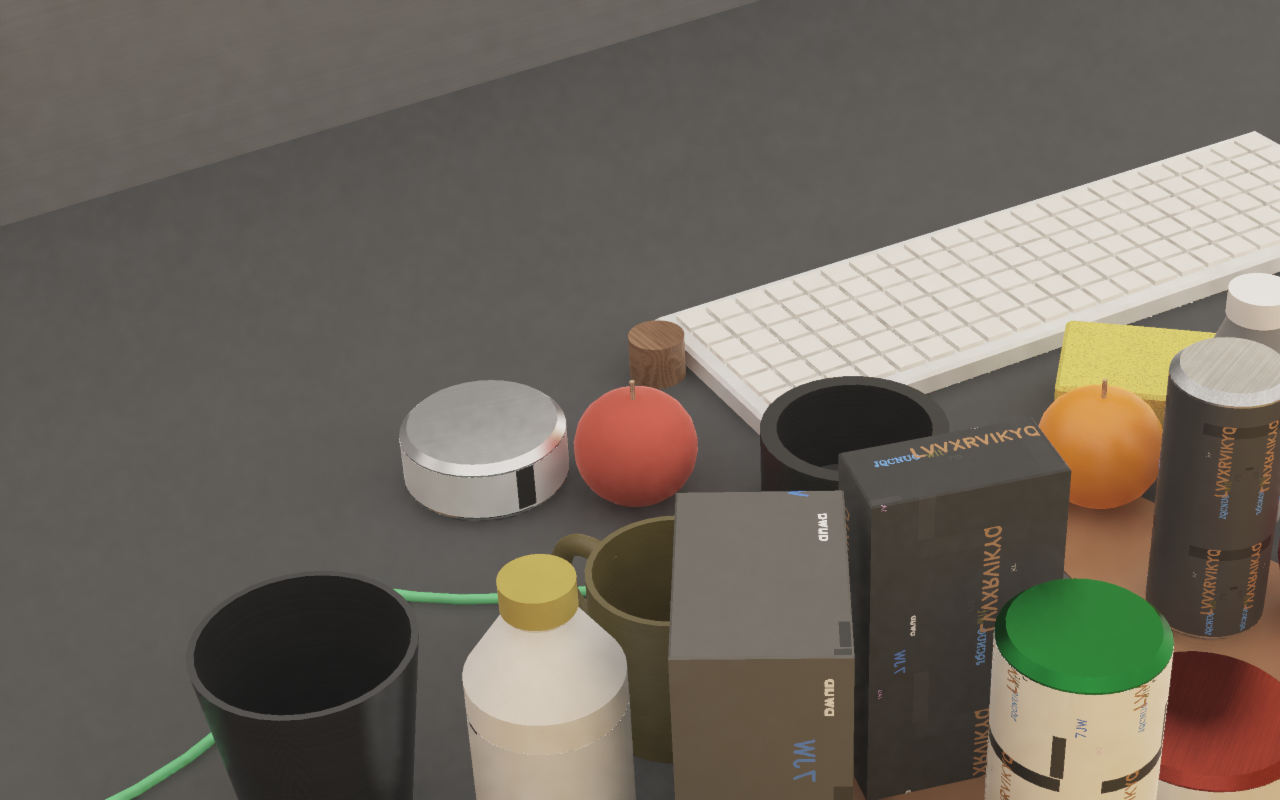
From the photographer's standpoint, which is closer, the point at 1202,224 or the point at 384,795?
the point at 384,795

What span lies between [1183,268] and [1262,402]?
33.1cm

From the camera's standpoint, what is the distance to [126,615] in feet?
3.396

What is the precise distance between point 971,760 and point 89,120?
2.464 feet

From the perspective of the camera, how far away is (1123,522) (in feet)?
3.476

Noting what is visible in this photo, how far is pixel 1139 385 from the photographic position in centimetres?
109.0

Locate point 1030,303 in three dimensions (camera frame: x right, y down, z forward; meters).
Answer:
(0.218, -0.054, 1.206)

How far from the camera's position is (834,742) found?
2.539 ft

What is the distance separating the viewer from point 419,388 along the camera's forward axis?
3.908 ft

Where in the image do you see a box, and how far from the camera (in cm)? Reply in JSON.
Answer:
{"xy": [761, 647], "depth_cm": 75.8}

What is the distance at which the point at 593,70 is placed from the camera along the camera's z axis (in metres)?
1.528

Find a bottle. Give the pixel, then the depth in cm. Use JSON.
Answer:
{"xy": [547, 694], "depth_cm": 80.4}

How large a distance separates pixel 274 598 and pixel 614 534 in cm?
15.2

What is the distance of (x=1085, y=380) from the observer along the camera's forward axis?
1.097 m

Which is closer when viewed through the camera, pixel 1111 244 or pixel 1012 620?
pixel 1012 620

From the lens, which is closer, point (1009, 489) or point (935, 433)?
point (1009, 489)

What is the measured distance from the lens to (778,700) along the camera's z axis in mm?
764

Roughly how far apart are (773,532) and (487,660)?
4.65 inches

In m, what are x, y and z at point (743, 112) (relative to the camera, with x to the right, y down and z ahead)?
(0.070, -0.194, 1.461)
